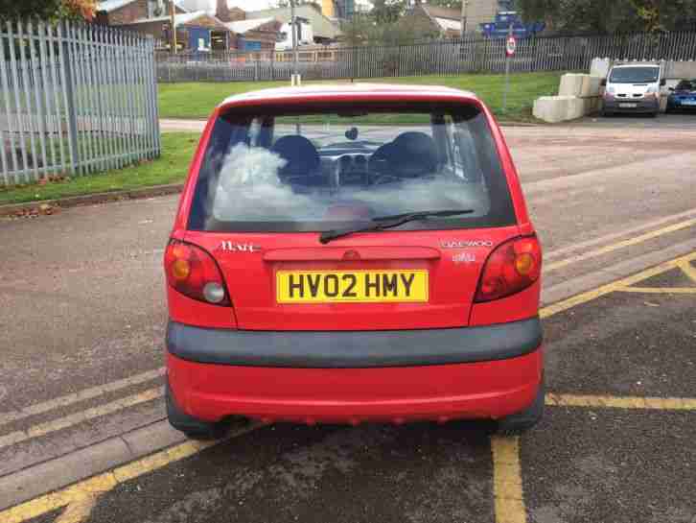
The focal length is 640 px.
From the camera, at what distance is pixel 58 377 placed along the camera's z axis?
3.80m

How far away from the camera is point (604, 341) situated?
429cm

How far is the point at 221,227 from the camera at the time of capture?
2.52 m

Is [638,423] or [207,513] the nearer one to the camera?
[207,513]

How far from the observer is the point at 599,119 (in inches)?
945

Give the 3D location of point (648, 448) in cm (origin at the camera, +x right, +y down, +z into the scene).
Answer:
(141, 88, 303)

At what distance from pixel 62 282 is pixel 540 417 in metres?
4.31

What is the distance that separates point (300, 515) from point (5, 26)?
964 cm

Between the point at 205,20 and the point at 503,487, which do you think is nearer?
the point at 503,487

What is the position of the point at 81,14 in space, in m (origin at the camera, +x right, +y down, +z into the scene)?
(-5.08, -4.68, 12.25)

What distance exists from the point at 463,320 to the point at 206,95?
36.1 meters

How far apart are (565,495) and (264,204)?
173 centimetres

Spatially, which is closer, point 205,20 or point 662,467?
point 662,467

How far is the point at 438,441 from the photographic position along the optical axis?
3.10 m

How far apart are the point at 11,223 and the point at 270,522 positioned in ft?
22.3

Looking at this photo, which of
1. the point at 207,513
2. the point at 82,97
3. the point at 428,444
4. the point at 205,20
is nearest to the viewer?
the point at 207,513

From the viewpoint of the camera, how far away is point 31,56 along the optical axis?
31.9 ft

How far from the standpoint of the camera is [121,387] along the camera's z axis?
12.0 feet

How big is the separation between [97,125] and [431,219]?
1008 centimetres

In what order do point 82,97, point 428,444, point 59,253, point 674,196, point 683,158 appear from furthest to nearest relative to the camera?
1. point 683,158
2. point 82,97
3. point 674,196
4. point 59,253
5. point 428,444

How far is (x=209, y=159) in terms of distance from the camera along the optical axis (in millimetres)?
2623

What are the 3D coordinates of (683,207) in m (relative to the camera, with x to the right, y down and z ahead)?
(4.42, -0.71, 8.51)

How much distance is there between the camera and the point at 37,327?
4.58 meters
